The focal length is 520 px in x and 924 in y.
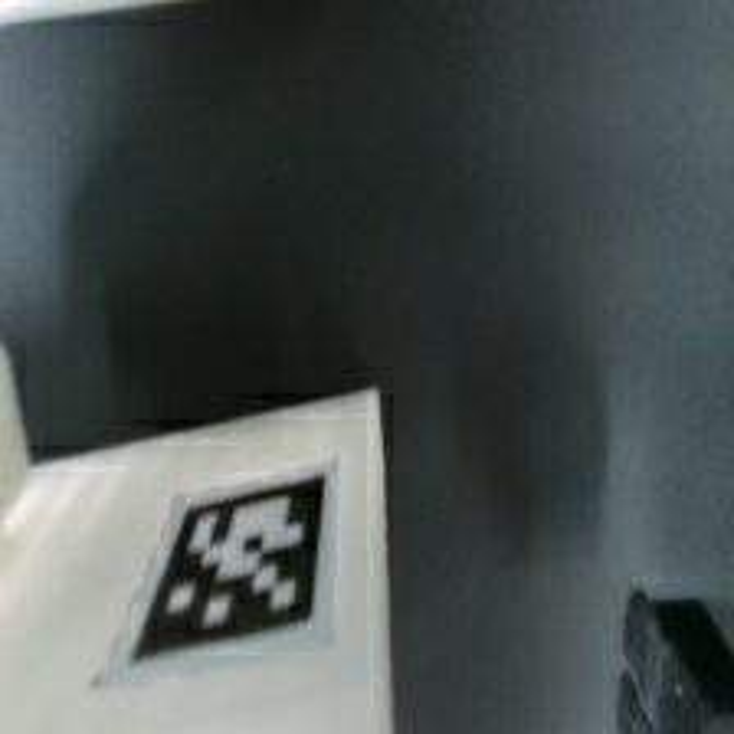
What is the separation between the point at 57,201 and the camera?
86 mm

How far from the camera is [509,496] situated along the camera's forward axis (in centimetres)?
9.5

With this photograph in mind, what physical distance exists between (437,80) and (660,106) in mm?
35

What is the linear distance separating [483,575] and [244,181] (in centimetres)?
5.9

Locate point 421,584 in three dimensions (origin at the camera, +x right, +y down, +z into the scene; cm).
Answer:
(0.9, 2.4, 9.8)

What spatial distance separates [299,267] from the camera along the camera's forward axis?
88 mm

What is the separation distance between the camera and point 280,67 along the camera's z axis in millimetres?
82

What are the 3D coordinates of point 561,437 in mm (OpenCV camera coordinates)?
(34, 8, 93)

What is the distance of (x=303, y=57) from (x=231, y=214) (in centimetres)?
1.9

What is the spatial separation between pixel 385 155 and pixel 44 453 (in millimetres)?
69

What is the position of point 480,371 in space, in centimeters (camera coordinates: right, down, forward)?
(1.9, 0.1, 9.1)

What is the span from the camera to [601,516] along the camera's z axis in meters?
0.095

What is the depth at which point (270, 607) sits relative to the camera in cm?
6.4

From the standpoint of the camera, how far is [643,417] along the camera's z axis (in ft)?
0.301

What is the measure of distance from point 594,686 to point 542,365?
0.040 metres

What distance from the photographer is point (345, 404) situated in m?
0.092

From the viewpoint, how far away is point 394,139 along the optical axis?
0.084 metres
